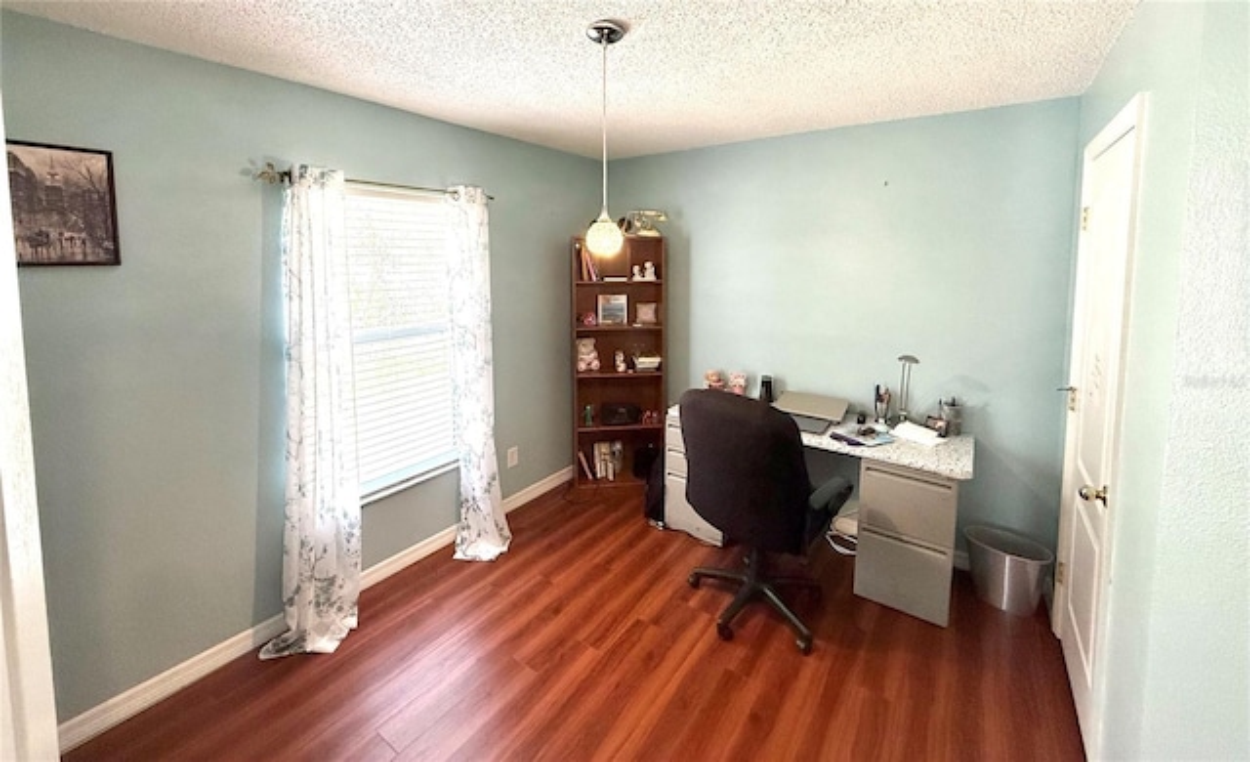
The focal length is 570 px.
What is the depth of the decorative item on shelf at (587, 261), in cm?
368.6
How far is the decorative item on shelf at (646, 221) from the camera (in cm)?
372.9
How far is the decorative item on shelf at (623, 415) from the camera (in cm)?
389.3
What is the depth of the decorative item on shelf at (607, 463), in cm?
395.3
